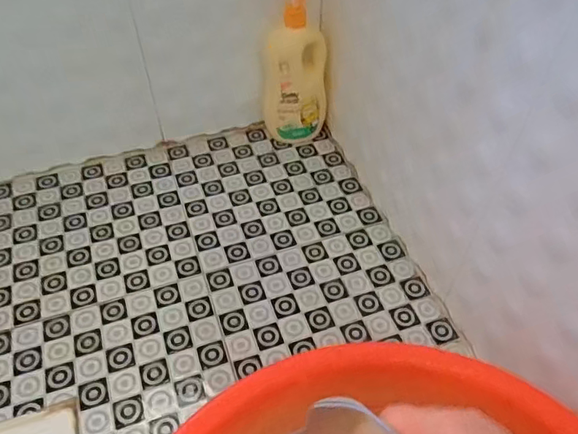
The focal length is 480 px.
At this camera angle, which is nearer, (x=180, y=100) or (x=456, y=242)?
(x=456, y=242)

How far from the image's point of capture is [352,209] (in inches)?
29.90

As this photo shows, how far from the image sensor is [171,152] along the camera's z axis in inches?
33.34

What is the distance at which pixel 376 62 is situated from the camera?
65.3cm

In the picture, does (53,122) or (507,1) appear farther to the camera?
(53,122)

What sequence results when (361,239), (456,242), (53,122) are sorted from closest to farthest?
(456,242)
(361,239)
(53,122)

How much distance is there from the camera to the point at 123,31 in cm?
72.0

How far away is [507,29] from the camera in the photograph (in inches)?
16.78

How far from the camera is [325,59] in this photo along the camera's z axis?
2.592 ft

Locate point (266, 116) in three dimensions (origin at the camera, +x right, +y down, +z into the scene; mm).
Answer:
(-38, -171, 840)

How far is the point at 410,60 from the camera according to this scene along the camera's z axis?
0.576 meters

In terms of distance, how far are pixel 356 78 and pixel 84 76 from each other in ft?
1.344

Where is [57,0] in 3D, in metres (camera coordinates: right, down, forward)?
(-0.309, -0.290, 0.674)

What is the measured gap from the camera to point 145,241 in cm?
72.1

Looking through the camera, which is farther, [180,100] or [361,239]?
[180,100]

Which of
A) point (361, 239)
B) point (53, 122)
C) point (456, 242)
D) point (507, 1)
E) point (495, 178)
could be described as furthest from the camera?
point (53, 122)

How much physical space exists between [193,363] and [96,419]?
0.399ft

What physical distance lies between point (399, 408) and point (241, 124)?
65.5cm

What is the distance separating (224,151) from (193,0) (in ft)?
0.792

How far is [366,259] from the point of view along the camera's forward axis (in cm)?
69.7

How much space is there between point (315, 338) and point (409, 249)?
0.192 meters

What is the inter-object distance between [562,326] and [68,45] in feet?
2.379

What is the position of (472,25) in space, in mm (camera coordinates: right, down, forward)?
(176, -182, 467)
